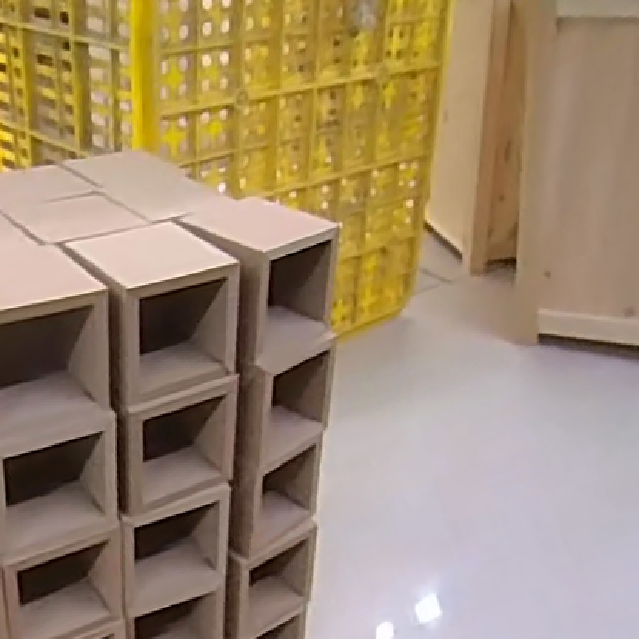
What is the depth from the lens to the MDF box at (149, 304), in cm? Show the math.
Edges: (141, 227), (193, 387)
Physical size across the line of sight ≈ 8.2 cm
Size in pixels = sqrt((193 - 141)^2 + (387 - 227)^2) = 168 px
Focal length ≈ 890 px
Distance = focal length * physical size / size in pixels = 890 * 8.2 / 168 = 43.4 cm
